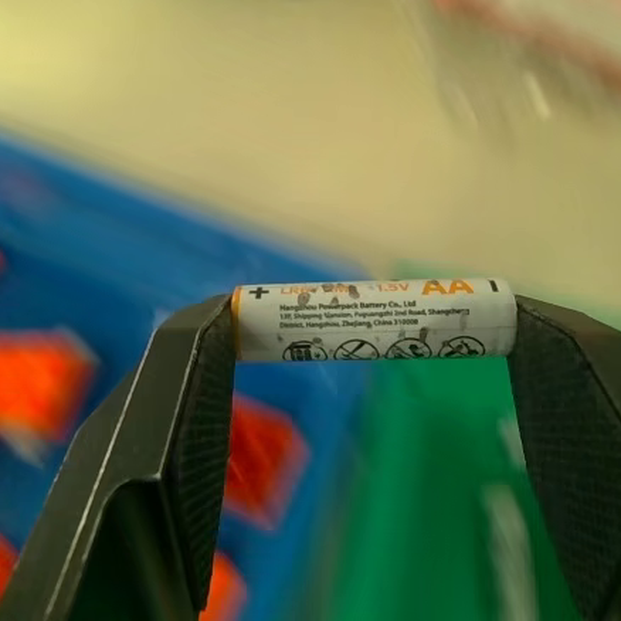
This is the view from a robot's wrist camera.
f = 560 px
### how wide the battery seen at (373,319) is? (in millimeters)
13 mm

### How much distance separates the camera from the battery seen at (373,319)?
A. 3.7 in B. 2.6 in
A

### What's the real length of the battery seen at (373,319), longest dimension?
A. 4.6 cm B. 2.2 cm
A

